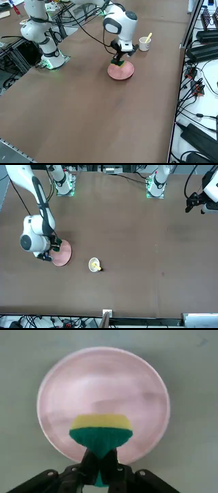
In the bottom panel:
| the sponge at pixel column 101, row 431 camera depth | 0.134 m |
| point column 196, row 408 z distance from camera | 0.226 m |
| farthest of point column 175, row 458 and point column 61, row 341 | point column 175, row 458 |
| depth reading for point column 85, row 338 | 0.177 m |
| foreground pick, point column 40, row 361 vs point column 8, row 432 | point column 40, row 361 |
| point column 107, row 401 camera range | 0.213 m |
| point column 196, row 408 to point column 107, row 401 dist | 0.156 m |
